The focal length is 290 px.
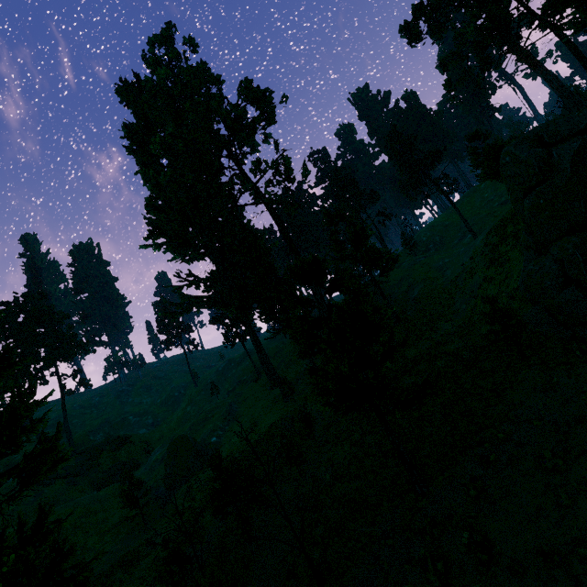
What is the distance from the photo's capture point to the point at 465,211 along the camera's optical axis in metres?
63.4

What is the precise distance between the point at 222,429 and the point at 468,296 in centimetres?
3523

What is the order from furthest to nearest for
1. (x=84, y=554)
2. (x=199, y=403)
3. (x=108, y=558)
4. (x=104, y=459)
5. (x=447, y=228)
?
(x=199, y=403)
(x=447, y=228)
(x=104, y=459)
(x=84, y=554)
(x=108, y=558)

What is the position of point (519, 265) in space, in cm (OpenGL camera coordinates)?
(1566, 194, -2033)

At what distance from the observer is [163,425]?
6500cm

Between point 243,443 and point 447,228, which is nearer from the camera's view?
point 243,443

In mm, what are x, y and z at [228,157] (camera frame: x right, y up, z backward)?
(-10644, 22420, -48312)

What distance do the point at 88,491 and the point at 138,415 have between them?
23.2m

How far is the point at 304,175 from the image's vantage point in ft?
121

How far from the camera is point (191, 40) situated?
154 feet

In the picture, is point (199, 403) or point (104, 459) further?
point (199, 403)

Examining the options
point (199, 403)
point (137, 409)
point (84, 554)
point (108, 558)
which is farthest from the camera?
point (137, 409)

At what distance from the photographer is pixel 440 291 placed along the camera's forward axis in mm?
35250

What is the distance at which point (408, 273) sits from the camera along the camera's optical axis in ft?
150

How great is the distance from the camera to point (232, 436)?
3900 cm

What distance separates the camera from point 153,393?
78.8 metres

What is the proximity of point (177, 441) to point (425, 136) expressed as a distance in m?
83.0

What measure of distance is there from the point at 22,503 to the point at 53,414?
149 feet

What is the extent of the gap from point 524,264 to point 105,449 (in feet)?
223

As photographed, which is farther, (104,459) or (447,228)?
(447,228)

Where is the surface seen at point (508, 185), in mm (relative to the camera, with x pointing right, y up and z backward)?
(13809, 6919, -18844)

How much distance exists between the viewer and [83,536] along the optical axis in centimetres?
3316

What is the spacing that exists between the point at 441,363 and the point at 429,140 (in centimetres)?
7138
